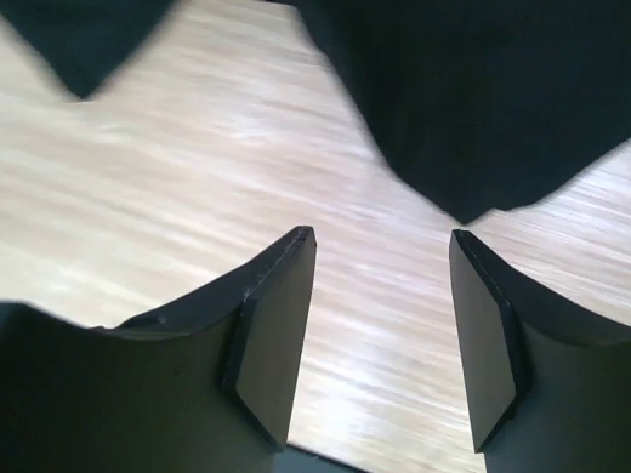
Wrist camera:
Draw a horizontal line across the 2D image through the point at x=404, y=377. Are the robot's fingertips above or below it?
Above
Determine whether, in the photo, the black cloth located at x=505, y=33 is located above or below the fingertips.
Above
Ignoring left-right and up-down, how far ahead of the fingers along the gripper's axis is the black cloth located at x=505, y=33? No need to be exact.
9 centimetres
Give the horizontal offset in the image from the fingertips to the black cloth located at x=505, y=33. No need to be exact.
Right 5 centimetres
